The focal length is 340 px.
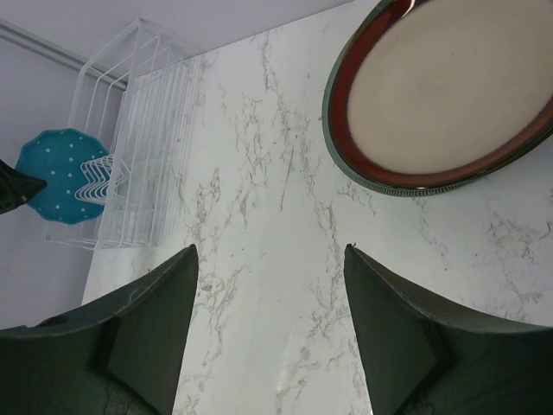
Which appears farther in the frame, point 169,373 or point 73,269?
point 73,269

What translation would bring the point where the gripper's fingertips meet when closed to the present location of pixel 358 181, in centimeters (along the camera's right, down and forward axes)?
(8.2, -4.6, 17.7)

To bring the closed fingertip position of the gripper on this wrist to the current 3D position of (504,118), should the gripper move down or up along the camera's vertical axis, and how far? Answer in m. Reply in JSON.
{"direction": "up", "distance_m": 0.085}

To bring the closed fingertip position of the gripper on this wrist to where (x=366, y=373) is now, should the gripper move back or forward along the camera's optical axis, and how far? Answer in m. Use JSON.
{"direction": "back", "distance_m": 0.034}

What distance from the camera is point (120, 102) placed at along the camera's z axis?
34.51 inches

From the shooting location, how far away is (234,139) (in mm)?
522

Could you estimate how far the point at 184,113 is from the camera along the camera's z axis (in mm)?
643

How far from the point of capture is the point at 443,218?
296mm

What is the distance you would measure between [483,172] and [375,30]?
0.628 feet

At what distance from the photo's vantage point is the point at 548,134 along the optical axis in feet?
0.72

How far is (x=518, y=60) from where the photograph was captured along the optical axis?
247mm

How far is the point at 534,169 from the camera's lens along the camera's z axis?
25.9 cm

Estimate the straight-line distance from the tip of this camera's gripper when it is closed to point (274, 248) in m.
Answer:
0.28

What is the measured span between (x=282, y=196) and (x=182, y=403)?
0.34 metres

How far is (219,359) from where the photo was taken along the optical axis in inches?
17.91

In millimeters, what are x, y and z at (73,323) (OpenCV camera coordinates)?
(-43, 24, 71)

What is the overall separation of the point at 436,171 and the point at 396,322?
208 millimetres

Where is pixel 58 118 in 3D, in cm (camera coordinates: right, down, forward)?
(-50.8, -21.2, 78.4)

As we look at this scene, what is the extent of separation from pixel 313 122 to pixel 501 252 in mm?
248

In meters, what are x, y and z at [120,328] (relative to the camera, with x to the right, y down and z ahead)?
(-0.034, 0.026, 0.074)

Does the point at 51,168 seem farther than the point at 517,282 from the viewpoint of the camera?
Yes

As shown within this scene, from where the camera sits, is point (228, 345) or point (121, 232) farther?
point (121, 232)

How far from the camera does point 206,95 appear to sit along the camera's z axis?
599 millimetres

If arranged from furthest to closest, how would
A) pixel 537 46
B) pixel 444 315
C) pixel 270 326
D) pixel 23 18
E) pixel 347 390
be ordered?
1. pixel 23 18
2. pixel 270 326
3. pixel 347 390
4. pixel 537 46
5. pixel 444 315

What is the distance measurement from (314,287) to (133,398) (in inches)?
12.06

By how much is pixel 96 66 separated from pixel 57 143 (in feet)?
0.81

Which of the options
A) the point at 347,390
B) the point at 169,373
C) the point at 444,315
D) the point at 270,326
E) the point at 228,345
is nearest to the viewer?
the point at 444,315
